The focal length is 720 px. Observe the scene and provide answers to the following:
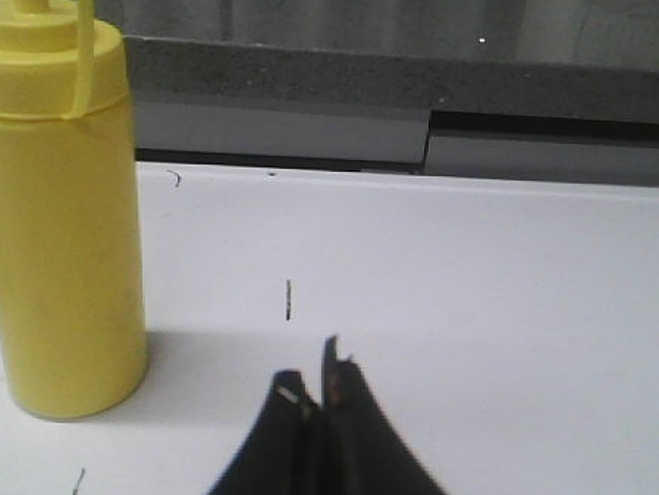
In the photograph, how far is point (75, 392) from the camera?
0.308m

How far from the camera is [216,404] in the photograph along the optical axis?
0.332 meters

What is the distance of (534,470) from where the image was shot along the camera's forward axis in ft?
1.042

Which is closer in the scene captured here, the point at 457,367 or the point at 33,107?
the point at 33,107

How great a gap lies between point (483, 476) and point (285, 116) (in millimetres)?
299

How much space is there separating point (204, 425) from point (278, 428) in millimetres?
241

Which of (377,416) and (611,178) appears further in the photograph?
(611,178)

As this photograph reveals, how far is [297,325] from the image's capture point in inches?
15.24

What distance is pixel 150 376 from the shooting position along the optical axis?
34.4 centimetres

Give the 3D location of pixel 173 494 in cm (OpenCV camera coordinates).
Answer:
(-6.2, 9.8, 29.0)

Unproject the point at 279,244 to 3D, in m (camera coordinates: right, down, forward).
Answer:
(-0.031, -0.002, 0.452)

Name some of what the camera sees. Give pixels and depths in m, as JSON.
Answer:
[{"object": "bottle", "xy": [50, 199], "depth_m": 0.257}]

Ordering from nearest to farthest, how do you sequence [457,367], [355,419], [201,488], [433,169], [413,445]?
[355,419]
[201,488]
[413,445]
[457,367]
[433,169]

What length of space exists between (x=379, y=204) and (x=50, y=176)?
28.7cm

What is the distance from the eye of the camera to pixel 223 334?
37.6 centimetres

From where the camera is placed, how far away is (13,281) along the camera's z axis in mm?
275

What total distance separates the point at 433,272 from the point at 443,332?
57 mm

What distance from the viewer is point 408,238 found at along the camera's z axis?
0.472 m
